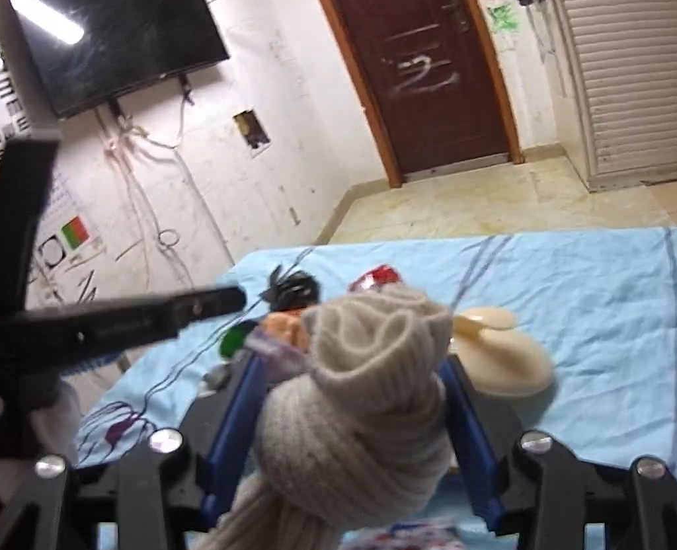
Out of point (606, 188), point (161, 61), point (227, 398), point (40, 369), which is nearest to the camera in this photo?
point (227, 398)

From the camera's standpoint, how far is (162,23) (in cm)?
122.2

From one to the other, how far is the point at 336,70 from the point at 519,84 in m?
1.132

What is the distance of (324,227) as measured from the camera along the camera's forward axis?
234.1 centimetres

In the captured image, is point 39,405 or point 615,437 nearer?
point 39,405

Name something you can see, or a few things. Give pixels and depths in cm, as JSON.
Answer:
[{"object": "knotted beige knit sock", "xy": [362, 413], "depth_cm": 9.4}, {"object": "table", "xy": [640, 327], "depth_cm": 19.8}]

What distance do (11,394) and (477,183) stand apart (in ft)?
7.945

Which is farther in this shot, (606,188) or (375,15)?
(375,15)

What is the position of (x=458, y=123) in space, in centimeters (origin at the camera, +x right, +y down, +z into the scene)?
(74.4, -94.5, 233.8)

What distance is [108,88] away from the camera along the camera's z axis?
1.017 meters

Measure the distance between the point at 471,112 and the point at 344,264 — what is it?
225.4 cm

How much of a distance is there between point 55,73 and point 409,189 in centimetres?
214.7

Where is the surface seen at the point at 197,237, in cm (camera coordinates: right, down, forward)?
(-51.3, -13.4, 141.5)

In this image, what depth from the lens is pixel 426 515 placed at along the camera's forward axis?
0.542ft

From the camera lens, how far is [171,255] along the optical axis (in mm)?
1286

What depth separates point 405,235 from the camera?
2055 millimetres

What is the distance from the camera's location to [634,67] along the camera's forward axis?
1.292m

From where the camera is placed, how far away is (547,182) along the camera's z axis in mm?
1975
